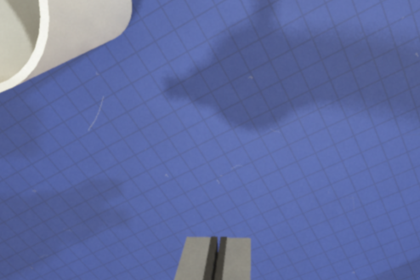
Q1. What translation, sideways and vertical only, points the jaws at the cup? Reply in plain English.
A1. Needs 2.5 inches left and 3.3 inches up to point at the cup.

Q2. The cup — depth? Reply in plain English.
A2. It's roughly 4.9 inches from the lens.

